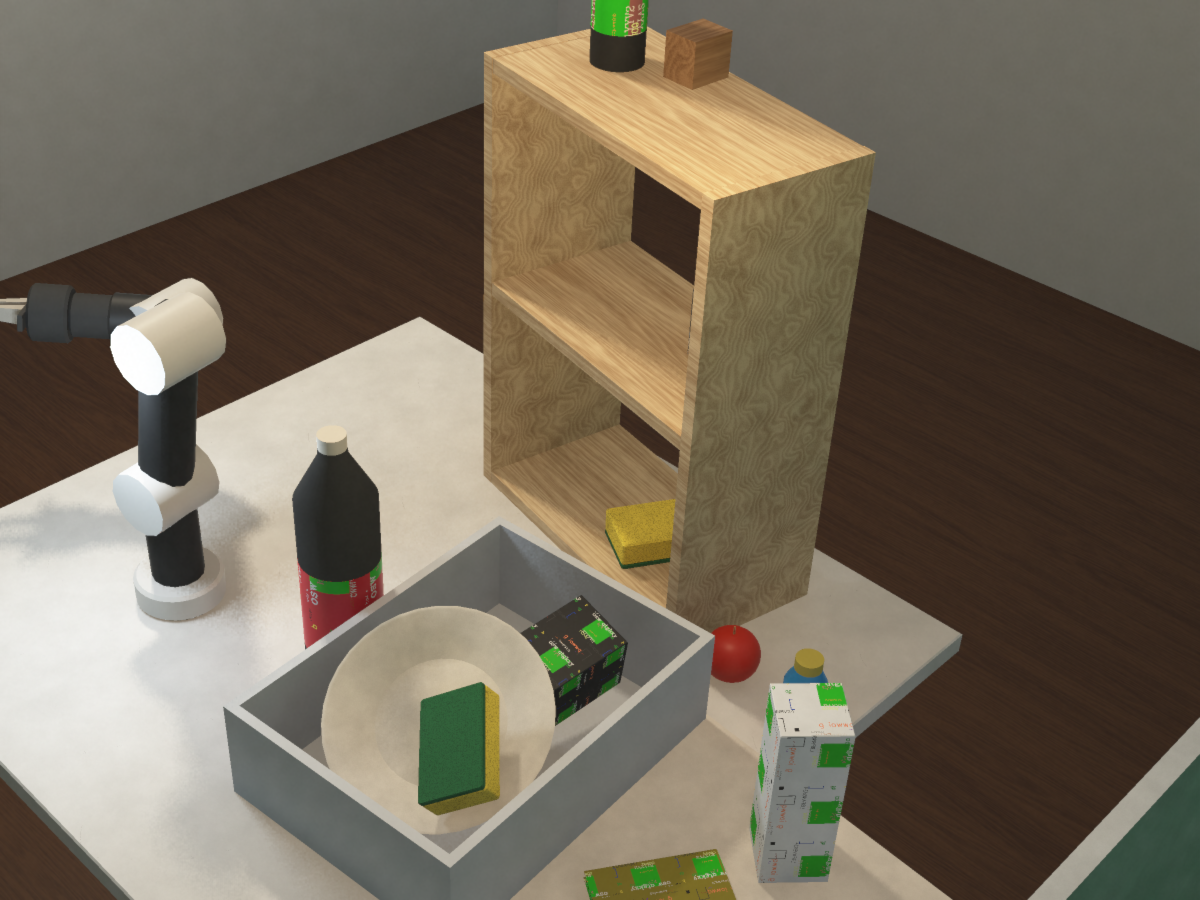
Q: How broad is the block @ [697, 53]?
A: 0.2 ft
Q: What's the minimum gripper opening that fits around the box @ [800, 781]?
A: 0.3 ft
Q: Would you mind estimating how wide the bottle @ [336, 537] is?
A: 0.3 ft
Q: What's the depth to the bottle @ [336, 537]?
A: 5.3 ft
